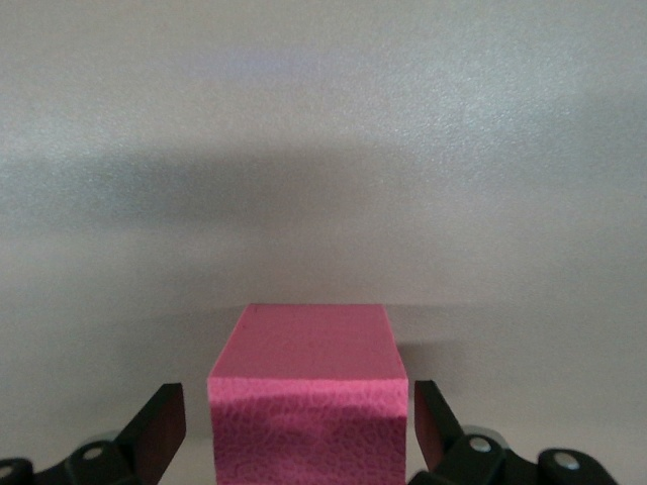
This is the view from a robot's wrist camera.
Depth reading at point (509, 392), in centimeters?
Approximately 17.5 cm
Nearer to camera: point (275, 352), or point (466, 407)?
Point (275, 352)
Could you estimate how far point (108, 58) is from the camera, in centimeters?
Approximately 14.6 cm
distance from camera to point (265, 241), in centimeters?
Approximately 16.1 cm
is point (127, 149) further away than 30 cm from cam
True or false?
False
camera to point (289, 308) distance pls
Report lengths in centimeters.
Approximately 16.4 cm
